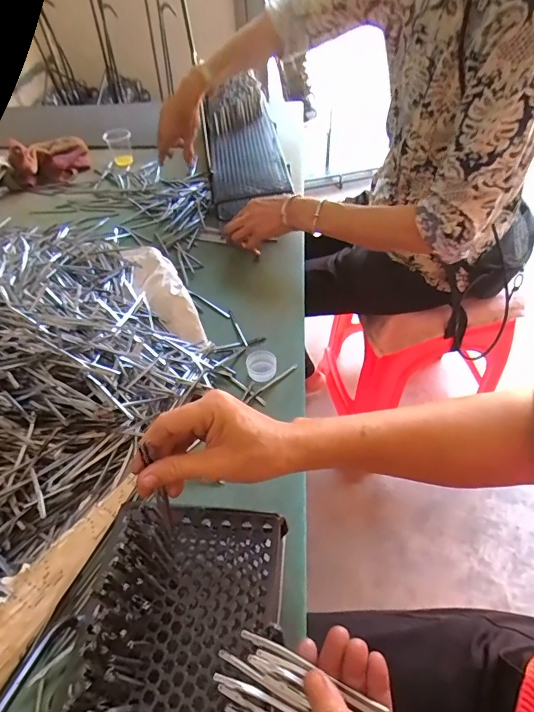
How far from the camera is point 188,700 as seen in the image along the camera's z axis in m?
0.28

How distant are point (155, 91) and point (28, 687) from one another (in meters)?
2.10

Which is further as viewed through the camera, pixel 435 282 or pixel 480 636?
pixel 435 282

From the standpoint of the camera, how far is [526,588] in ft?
3.07

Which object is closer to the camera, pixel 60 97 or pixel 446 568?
pixel 446 568

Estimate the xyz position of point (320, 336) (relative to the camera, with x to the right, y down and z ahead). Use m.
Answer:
(0.172, -0.063, 1.366)

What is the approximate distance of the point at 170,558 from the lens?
34.3cm

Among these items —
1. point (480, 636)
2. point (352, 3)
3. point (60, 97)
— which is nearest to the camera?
point (480, 636)

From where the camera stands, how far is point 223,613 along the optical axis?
31.7 cm

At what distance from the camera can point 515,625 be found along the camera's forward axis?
0.41 m

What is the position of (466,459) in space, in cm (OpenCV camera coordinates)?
(16.3, 8.4, 34.6)

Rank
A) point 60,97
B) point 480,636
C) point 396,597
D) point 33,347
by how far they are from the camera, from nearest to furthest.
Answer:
point 480,636 → point 33,347 → point 396,597 → point 60,97

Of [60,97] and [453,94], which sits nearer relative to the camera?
[453,94]

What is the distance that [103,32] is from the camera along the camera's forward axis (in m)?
1.56

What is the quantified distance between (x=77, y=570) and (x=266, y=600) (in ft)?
0.66

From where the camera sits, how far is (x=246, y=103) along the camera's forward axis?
987 mm

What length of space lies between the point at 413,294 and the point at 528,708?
640 mm

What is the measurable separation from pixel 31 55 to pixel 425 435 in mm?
2024

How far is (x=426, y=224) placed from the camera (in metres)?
0.58

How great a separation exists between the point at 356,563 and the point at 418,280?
0.63 meters

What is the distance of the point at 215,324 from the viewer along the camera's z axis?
2.198 feet

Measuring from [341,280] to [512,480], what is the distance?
53.9cm

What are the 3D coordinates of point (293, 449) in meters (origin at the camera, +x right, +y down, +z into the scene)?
(0.020, 0.072, 0.329)
